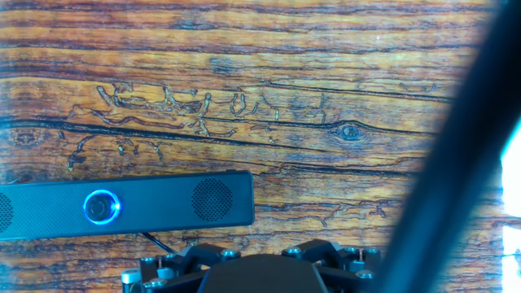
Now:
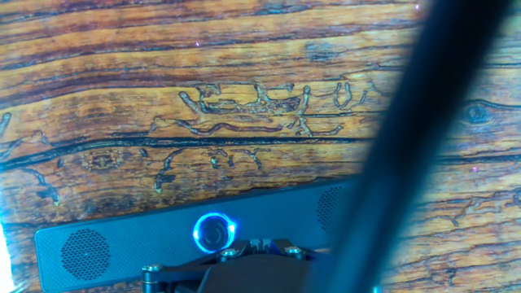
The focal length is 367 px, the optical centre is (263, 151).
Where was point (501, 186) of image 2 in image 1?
[366, 197]
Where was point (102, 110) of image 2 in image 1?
[31, 95]
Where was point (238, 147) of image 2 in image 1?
[143, 139]
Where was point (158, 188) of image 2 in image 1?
[70, 167]
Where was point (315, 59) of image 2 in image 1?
[217, 71]
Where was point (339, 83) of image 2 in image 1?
[235, 94]
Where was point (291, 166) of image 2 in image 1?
[188, 160]
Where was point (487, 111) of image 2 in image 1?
[359, 131]
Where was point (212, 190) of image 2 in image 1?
[116, 174]
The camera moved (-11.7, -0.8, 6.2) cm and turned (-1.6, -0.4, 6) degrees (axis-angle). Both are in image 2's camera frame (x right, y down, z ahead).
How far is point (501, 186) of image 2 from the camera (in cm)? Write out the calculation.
Match in image 1: (366, 197)
Lens distortion: small
Corrected for the turn = (366, 197) rotated by (1.6, 0.4, -6) degrees = (372, 176)
Parallax in x = 372 − 501 = -129 px
Pixels from centre = 372 − 263 = 109 px
Depth = (focal length × move right − pixels from centre × move ahead) ÷ parallax = (367 × (-11.7) − 109 × 6.2) ÷ (-129) = (-4293.9 − 675.8) ÷ (-129) = -4969.7 ÷ (-129) = 38.5 cm
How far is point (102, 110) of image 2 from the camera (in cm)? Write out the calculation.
Match in image 1: (31, 95)
Lens distortion: small
Corrected for the turn = (31, 95) rotated by (1.6, 0.4, -6) degrees = (29, 109)
Parallax in x = 29 − 102 = -73 px
Pixels from centre = 29 − 263 = -234 px
Depth = (focal length × move right − pixels from centre × move ahead) ÷ parallax = (367 × (-11.7) − (-234) × 6.2) ÷ (-73) = (-4293.9 − (-1450.8)) ÷ (-73) = -2843.1 ÷ (-73) = 38.9 cm
